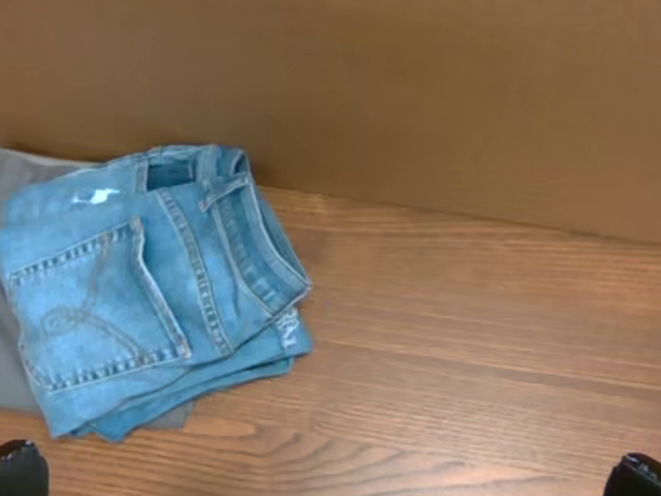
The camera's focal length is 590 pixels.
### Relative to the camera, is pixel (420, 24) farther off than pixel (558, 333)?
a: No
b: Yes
a

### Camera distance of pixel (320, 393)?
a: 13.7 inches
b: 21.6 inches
b

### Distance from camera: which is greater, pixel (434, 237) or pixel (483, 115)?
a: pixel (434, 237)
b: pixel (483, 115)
a

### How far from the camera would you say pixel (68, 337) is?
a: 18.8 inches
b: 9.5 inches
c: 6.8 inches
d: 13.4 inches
a

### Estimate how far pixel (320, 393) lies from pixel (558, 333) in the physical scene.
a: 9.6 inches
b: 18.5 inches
a

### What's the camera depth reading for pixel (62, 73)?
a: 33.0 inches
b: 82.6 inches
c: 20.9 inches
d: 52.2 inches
c

